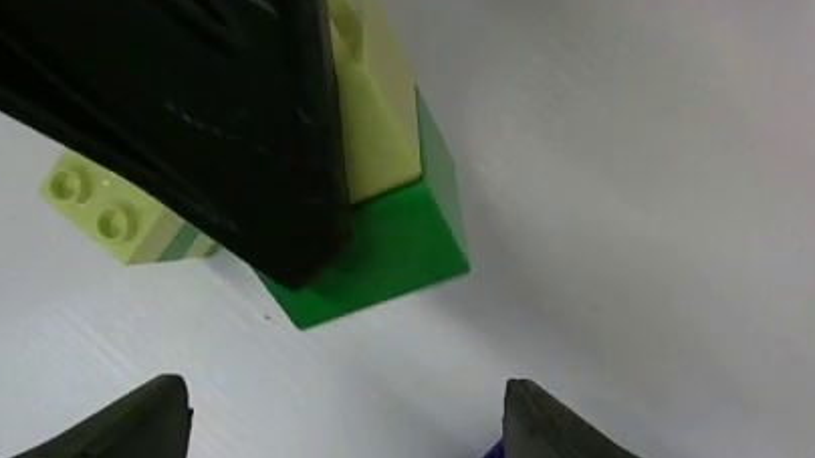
1. Is the green brick @ column 406, row 245 positioned less than 2 cm from the arm's fingertips?
A: Yes B: No
B
